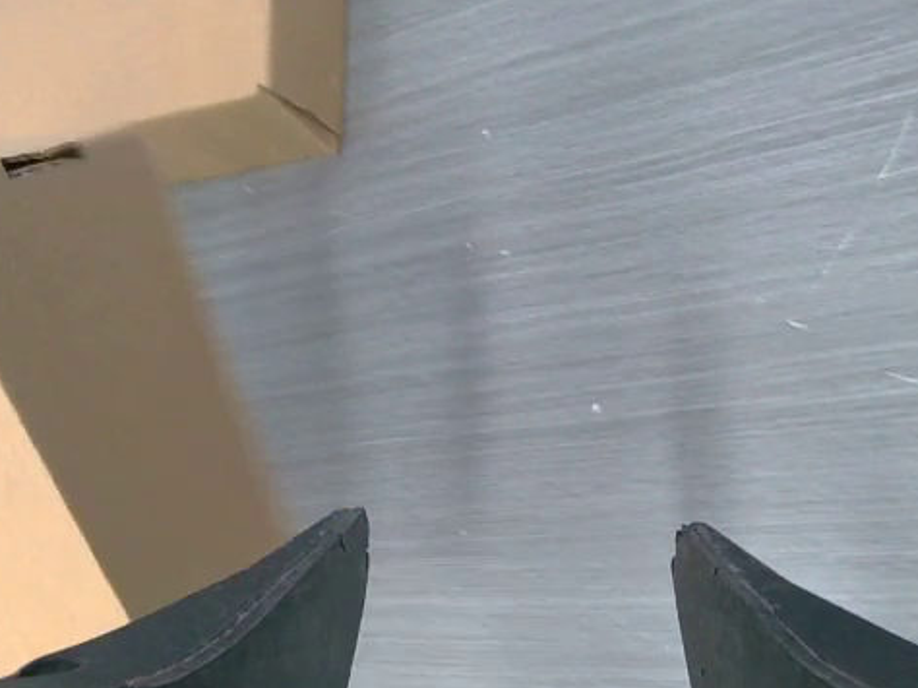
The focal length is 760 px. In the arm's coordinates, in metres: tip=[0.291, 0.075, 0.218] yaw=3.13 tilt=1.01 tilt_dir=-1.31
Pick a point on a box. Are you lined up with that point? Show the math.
Box: at (45, 407)
Where the gripper would land if lowered vertically: (709, 518)
Gap right in the picture ≈ -0.142 m
Gap up in the picture ≈ 0.031 m
Picture right, in the arm's axes = (cos(yaw), sin(yaw)) = (cos(3.13), sin(3.13)) = (-1.000, 0.012)
Picture up, in the arm's axes = (-sin(yaw), cos(yaw)) = (-0.012, -1.000)
Move = gap right × picture right + gap up × picture up = -0.142 × (-1.000, 0.012) + 0.031 × (-0.012, -1.000) = (0.142, -0.033) m
Goal = tip + move = (0.291, 0.075) + (0.142, -0.033) = (0.433, 0.042) m
Length of the move = √(0.142² + (-0.033)²) = 0.146 m
Lined up (within 0.02 m)? 0.146 ≥ 0.02, so no
